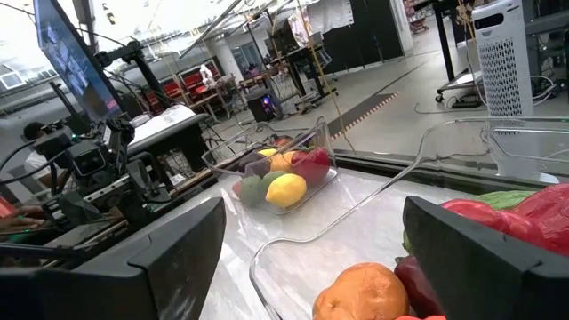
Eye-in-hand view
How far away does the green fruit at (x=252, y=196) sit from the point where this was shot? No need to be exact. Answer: 54 cm
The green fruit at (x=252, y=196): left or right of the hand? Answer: left
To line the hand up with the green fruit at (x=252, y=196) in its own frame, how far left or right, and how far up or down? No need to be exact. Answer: left by 8 cm, down by 19 cm
